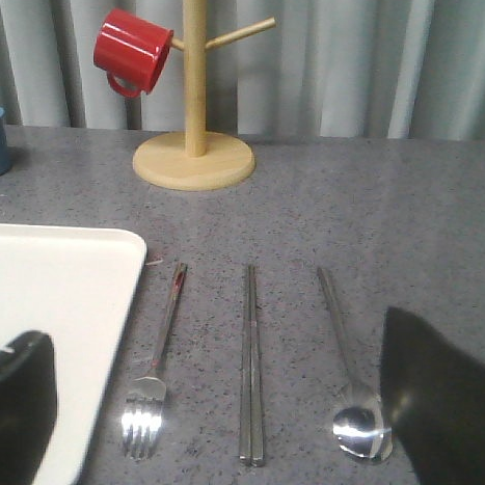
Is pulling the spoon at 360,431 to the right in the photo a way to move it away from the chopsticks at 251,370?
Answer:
yes
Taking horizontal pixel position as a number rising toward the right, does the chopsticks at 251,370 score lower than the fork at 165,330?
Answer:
no
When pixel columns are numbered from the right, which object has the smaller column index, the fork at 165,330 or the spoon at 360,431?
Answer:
the spoon
